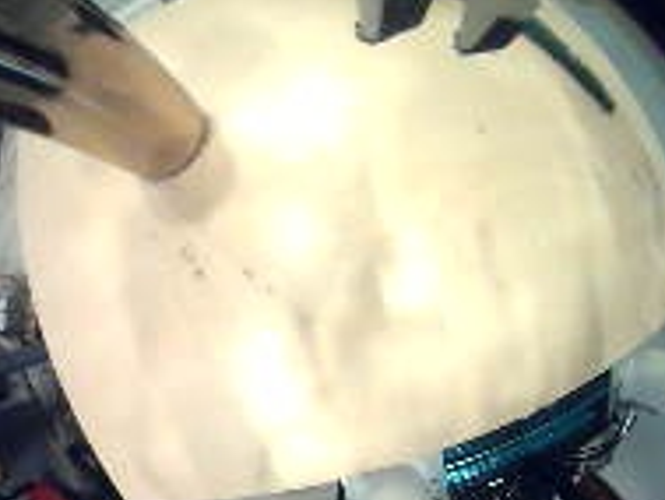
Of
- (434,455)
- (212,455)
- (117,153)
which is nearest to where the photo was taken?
(117,153)

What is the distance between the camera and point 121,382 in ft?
0.753

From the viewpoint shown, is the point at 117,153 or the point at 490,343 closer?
the point at 117,153

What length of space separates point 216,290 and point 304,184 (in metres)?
0.135

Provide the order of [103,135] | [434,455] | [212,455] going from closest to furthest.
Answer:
[103,135]
[212,455]
[434,455]

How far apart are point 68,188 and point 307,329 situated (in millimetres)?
383

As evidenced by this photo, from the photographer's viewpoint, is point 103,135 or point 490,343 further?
point 490,343

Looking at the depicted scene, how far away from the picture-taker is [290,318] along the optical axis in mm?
245

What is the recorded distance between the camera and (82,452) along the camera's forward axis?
738 millimetres

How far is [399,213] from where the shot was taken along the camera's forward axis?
26.1 centimetres

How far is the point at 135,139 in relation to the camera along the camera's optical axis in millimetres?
185

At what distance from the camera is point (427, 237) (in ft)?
0.846

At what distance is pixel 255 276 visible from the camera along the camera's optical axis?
0.821ft

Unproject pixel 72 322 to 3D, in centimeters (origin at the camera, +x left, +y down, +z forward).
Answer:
(34.5, 6.5, 23.9)

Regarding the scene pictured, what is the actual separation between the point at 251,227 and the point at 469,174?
0.737ft

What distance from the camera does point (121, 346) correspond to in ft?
0.776

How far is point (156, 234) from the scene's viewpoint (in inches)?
10.09

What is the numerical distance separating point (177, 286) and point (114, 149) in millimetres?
148

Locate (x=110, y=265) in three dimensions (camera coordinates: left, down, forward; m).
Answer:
(0.258, -0.002, 0.251)

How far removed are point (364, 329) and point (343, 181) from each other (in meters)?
0.142

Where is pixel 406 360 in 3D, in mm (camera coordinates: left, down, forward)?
(-76, 103, 241)

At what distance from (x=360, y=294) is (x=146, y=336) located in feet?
0.791

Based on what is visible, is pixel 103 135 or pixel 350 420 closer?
pixel 103 135
